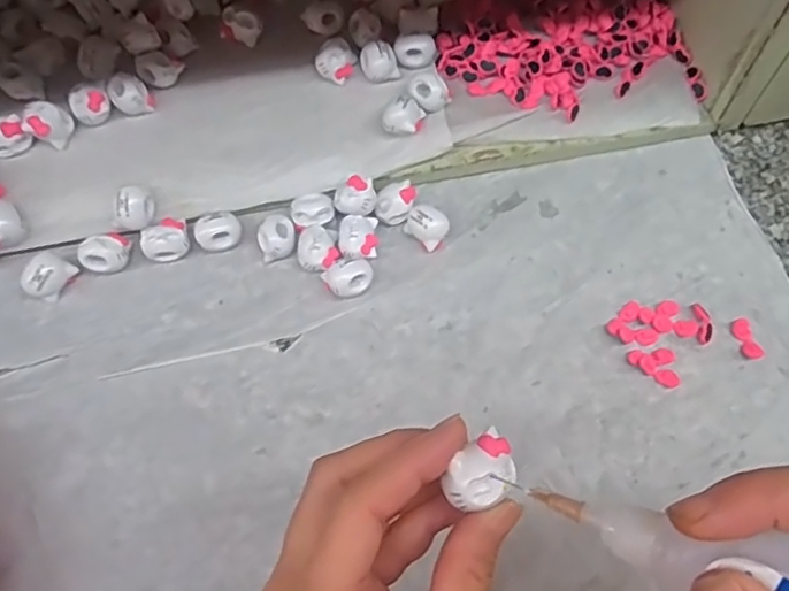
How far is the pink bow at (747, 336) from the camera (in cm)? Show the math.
Edge pixels: (735, 319), (756, 360)
Real span ≈ 2.6 cm
Span in the image = √((756 − 735)² + (360 − 319)²) = 46 px
Focal length ≈ 660 px
Depth = focal length × real span / span in the image = 660 × 2.6 / 46 = 37.3 cm
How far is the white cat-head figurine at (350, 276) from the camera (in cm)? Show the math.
Edge pixels: (320, 277), (374, 277)
Real span ≈ 3.0 cm
Span in the image = 374 − 320 = 54 px
Depth = focal length × real span / span in the image = 660 × 3.0 / 54 = 36.7 cm
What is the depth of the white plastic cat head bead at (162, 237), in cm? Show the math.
Edge pixels: (139, 240), (190, 241)
Real span ≈ 2.9 cm
Span in the image = √((190 − 139)² + (241 − 240)²) = 51 px
Depth = focal length × real span / span in the image = 660 × 2.9 / 51 = 37.5 cm
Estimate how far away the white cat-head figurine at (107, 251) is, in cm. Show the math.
Edge pixels: (76, 253), (131, 253)
Real span ≈ 3.1 cm
Span in the image = 131 − 76 = 55 px
Depth = focal length × real span / span in the image = 660 × 3.1 / 55 = 37.2 cm
